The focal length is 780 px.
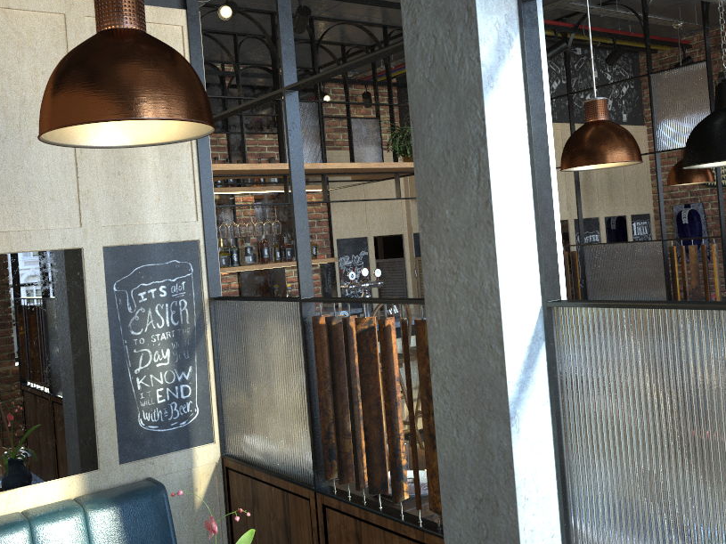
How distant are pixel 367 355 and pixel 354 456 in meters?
0.30

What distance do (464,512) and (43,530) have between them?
1.38 m

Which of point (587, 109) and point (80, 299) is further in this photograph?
point (587, 109)

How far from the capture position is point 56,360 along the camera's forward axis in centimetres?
259

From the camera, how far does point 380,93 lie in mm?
8126

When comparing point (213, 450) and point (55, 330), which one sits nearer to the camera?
point (55, 330)

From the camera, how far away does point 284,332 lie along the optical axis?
2.57m

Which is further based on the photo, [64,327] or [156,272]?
[156,272]

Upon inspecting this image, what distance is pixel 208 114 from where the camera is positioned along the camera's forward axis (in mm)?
1587

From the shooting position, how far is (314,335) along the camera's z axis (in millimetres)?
2402

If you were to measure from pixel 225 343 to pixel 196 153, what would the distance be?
2.37ft

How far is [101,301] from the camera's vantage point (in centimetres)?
268

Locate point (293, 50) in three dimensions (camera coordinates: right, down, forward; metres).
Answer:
(-0.22, -0.70, 2.45)

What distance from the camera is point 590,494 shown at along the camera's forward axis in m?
1.69

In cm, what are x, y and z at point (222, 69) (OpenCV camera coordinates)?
(-128, -183, 696)

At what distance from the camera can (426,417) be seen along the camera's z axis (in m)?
2.07

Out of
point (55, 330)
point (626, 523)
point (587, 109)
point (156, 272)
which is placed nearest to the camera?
point (626, 523)

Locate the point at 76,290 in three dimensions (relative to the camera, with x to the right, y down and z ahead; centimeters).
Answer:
(-98, 7, 264)

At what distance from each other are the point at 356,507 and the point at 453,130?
3.89 ft

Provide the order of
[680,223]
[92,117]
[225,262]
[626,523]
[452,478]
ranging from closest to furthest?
1. [92,117]
2. [626,523]
3. [452,478]
4. [225,262]
5. [680,223]

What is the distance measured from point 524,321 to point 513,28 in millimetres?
624

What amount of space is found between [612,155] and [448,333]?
7.07ft

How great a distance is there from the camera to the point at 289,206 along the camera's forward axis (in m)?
7.39
